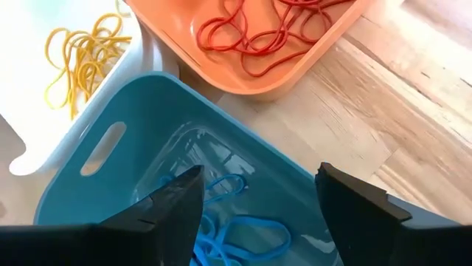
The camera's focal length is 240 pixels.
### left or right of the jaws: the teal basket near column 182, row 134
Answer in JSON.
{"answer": "left"}

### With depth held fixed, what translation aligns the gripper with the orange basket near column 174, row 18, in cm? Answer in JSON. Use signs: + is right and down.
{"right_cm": -7.1, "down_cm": -7.7}

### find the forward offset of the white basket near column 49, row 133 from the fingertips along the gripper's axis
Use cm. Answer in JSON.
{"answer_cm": 12.4}

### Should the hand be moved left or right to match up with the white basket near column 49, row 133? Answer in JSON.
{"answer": "left"}

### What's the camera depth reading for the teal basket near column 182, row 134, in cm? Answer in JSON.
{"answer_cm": 22.1}

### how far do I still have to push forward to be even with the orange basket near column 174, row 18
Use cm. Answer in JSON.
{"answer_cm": 14.0}

